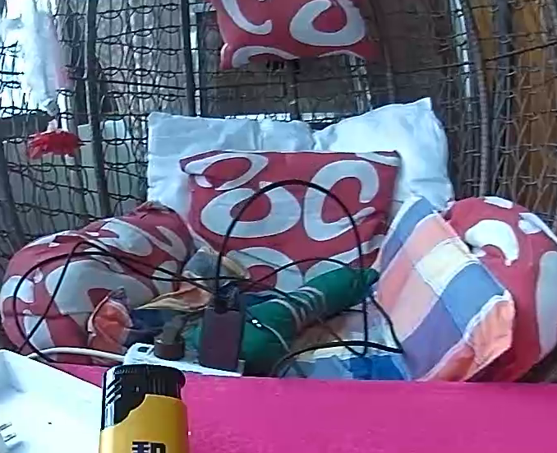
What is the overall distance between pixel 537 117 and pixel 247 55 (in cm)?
54.2

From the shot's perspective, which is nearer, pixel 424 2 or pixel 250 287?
pixel 250 287

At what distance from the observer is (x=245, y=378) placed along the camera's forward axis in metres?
0.466

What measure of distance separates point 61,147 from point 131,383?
26.13 inches

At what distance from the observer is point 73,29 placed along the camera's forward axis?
0.866 m

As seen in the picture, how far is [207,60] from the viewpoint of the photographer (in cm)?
103.9

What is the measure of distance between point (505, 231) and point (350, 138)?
510 mm

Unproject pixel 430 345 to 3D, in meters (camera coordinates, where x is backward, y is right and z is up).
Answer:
(-0.490, 0.157, -0.110)

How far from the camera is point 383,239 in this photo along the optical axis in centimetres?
84.0

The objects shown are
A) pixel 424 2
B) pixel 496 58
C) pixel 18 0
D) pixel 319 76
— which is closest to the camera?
pixel 18 0

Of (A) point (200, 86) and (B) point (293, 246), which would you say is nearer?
(B) point (293, 246)

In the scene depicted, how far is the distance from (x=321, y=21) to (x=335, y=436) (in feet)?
2.495

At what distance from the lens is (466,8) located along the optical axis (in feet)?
2.688

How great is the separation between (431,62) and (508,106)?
19.1 centimetres

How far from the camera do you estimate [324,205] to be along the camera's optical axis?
861mm

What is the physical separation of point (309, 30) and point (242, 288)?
50.2 centimetres

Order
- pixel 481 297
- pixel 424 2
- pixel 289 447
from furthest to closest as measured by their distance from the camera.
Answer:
pixel 424 2, pixel 481 297, pixel 289 447

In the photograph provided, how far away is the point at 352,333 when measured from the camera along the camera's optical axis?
2.037ft

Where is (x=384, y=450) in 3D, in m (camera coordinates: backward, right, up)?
(-0.360, 0.088, -0.164)

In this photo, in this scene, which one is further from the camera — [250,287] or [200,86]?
[200,86]

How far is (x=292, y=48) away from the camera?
37.15 inches

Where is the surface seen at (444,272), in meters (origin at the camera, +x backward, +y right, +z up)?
(-0.537, 0.183, -0.040)

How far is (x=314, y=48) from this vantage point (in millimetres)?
939
